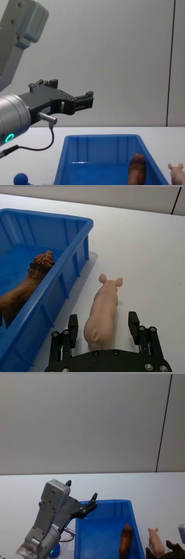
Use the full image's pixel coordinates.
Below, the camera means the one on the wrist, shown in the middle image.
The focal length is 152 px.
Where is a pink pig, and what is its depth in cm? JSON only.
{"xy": [105, 306], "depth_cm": 15.7}
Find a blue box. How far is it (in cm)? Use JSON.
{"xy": [73, 255], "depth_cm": 19.5}
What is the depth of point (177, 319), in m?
0.20
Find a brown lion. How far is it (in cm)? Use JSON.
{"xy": [25, 289], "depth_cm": 16.9}
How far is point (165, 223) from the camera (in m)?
0.41
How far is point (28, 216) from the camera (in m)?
0.27
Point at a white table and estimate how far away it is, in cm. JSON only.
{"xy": [161, 263], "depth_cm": 28.7}
